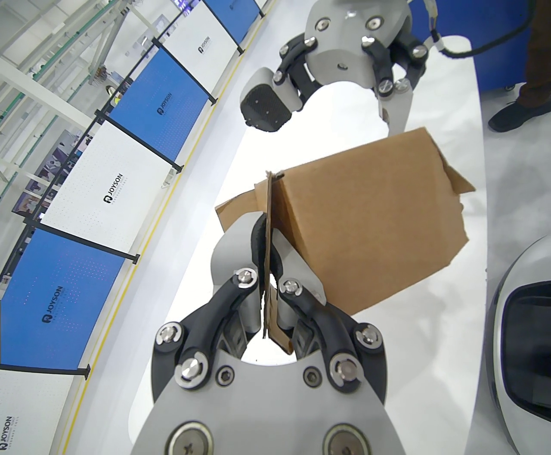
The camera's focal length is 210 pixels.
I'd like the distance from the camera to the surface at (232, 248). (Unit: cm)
Roughly 10.2 centimeters from the viewpoint.
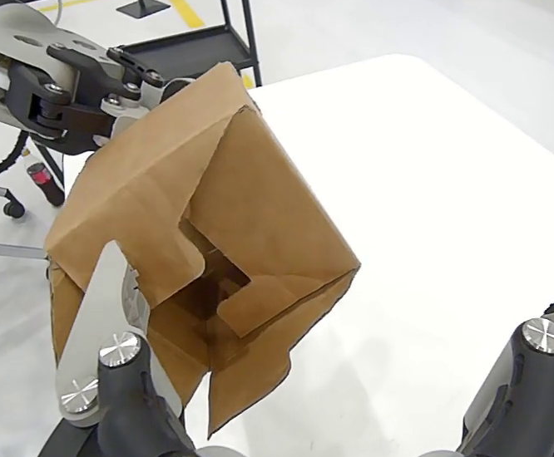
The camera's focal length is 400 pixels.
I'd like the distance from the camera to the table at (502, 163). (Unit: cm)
Roughly 47.6 centimeters from the viewpoint.
